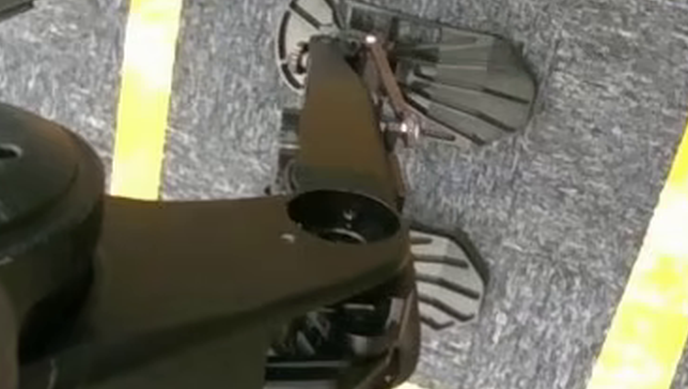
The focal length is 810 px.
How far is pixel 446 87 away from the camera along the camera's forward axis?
636 mm

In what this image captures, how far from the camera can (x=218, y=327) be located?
9.59 inches

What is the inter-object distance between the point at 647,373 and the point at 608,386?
3.7cm

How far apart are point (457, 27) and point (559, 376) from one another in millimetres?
317

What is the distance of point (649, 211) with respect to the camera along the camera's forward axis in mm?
621

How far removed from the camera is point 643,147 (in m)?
0.605

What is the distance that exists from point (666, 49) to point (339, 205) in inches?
13.94

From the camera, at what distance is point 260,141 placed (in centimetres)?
77.3

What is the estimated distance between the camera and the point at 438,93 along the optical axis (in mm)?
640

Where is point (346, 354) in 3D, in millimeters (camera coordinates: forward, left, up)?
(294, -2, -56)

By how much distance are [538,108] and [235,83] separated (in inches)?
11.34

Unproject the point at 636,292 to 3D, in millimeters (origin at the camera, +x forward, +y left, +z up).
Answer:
(646, -238, -80)

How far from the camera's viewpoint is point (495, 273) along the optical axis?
27.56 inches

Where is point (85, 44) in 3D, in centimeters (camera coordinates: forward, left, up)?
(83.0, 25.6, 15.2)

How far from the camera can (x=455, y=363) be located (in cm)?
75.1

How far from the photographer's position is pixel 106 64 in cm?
82.7
